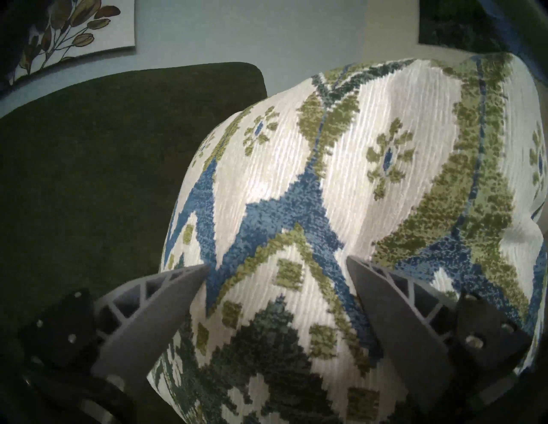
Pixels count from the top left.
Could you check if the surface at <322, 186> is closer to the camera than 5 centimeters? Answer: no
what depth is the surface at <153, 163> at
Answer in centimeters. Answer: 37.4 centimeters
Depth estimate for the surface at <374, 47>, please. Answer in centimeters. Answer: 102.1 centimeters
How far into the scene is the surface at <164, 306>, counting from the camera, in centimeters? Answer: 7.7 centimeters
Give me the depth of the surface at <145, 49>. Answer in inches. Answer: 21.9 inches
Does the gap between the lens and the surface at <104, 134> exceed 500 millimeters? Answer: no
